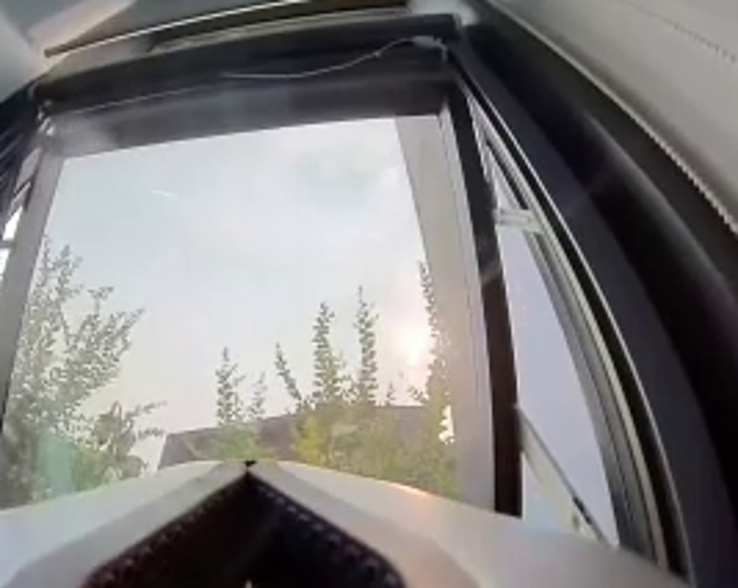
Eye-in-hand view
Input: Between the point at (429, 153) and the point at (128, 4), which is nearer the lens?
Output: the point at (429, 153)
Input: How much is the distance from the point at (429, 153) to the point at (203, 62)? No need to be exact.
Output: ~35cm
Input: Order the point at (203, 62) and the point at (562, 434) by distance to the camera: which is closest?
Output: the point at (562, 434)
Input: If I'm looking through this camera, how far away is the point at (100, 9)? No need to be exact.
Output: ~71cm
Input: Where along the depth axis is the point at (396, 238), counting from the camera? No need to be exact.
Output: ~54cm
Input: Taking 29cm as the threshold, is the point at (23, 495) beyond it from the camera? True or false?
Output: true
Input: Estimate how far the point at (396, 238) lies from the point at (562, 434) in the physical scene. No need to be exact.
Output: ~29cm
